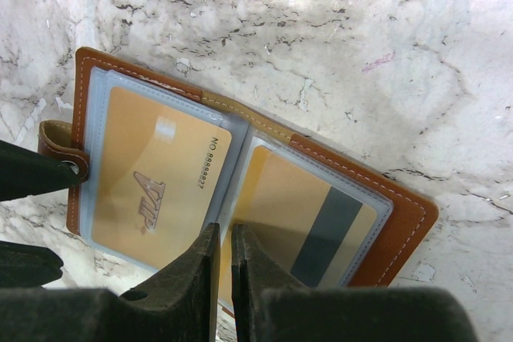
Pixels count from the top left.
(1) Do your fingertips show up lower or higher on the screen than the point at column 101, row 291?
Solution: The fingertips are higher in the picture.
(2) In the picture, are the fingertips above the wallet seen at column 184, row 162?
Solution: No.
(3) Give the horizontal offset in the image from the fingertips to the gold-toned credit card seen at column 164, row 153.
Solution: Approximately 1.1 inches to the left.
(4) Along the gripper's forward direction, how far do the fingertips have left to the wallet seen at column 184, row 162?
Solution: 0.8 inches more.
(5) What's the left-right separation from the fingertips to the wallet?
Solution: It comes to 0.7 inches to the left.
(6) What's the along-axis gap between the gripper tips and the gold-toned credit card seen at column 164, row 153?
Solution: About 0.9 inches, forward only.
